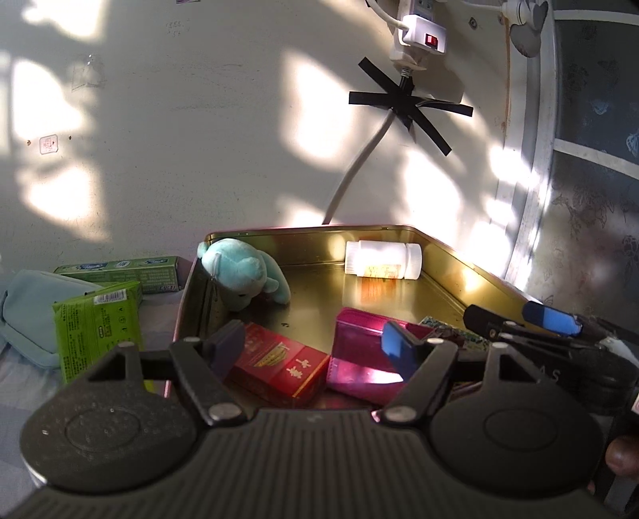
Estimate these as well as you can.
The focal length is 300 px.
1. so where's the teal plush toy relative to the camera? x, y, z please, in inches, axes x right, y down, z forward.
[-2.6, 0.5, 10.9]
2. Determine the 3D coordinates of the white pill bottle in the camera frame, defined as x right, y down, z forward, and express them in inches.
[4.2, 0.2, 15.4]
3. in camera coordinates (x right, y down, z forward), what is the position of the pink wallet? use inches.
[1.4, 3.3, 8.3]
